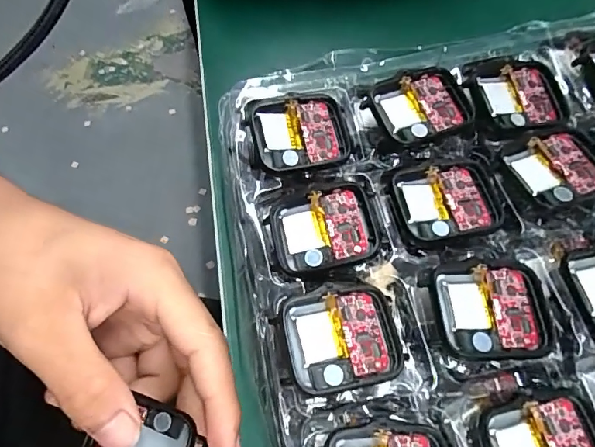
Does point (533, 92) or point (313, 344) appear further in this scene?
point (533, 92)

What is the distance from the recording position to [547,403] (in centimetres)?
16.6

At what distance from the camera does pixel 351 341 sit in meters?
0.172

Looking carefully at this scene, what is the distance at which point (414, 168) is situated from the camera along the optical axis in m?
0.208

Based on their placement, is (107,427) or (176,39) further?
(176,39)

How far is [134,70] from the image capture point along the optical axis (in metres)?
1.169

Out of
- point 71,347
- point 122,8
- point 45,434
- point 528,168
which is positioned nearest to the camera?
point 71,347

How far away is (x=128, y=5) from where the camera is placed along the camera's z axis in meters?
1.280

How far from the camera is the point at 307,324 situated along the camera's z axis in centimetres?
17.3

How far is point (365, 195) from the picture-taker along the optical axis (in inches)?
7.74

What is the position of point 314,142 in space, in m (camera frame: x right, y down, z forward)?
(0.008, -0.038, 0.209)

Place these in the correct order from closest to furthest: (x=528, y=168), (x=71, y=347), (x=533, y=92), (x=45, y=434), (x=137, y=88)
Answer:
(x=71, y=347) < (x=528, y=168) < (x=533, y=92) < (x=45, y=434) < (x=137, y=88)

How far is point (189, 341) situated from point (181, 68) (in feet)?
3.627

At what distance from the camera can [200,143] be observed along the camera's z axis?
112.5cm

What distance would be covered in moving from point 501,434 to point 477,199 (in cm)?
9.4

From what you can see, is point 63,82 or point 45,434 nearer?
point 45,434

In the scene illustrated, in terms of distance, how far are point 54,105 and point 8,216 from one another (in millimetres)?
1089

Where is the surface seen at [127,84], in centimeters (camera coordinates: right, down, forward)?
(-44.9, -36.5, 115.1)

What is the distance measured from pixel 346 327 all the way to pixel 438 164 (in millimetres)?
89

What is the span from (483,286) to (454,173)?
2.17 inches

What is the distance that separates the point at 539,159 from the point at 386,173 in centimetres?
6.9

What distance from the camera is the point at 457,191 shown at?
20.5 cm

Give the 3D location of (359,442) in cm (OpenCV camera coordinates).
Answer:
(2.2, 7.8, 16.0)
